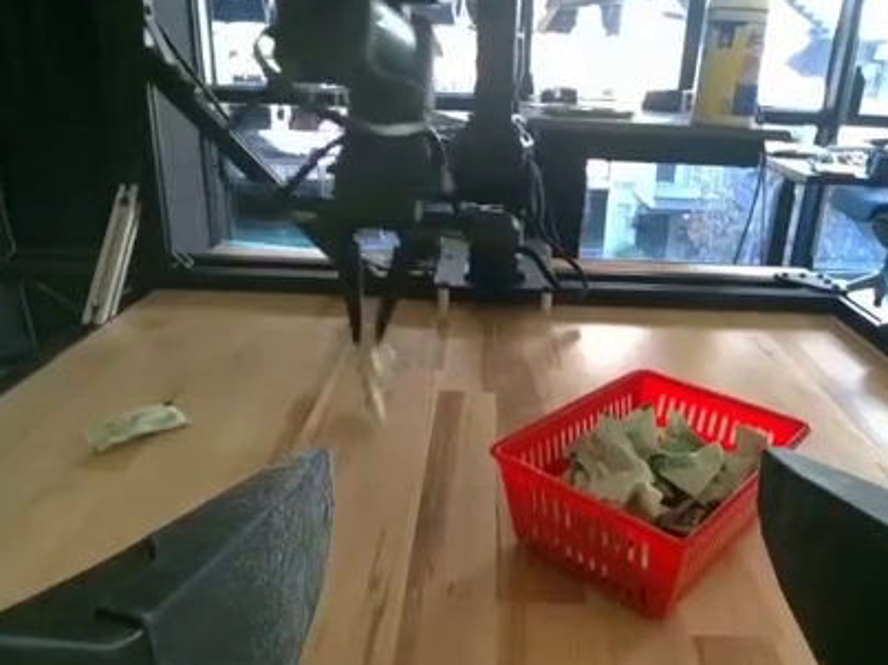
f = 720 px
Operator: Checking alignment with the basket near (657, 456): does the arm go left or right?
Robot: right
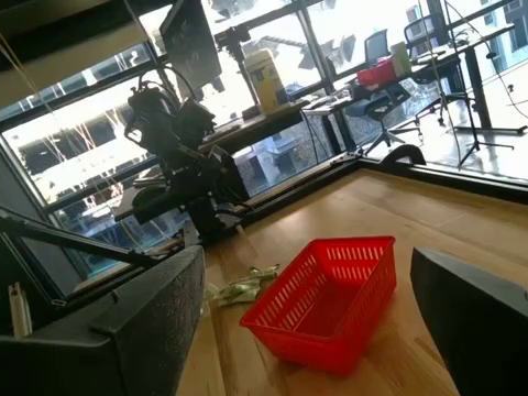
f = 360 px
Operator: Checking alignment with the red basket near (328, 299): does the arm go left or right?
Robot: right
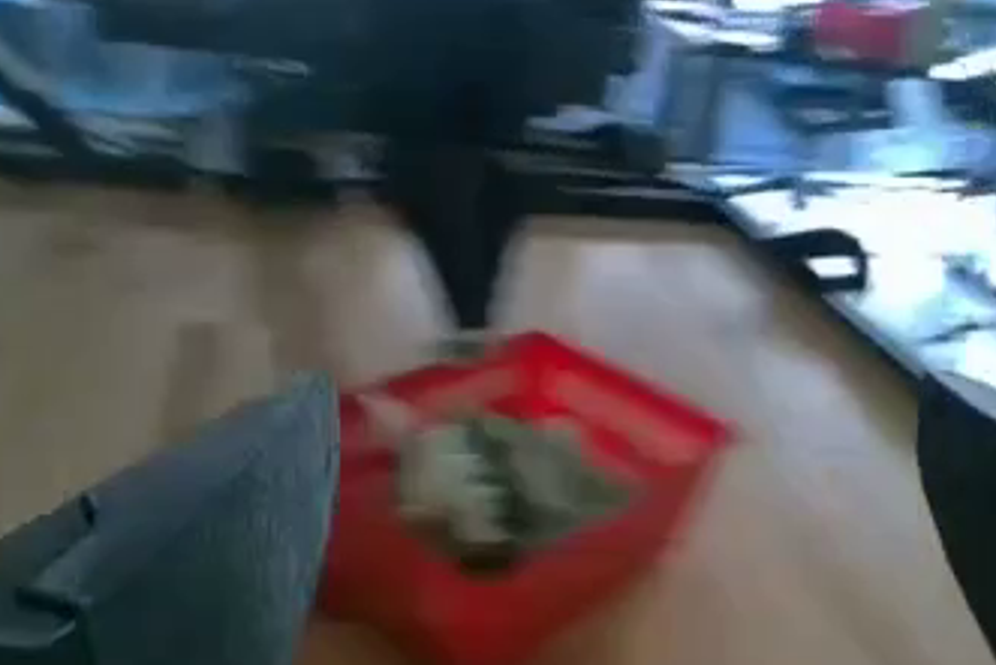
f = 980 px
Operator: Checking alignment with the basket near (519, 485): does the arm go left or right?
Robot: left
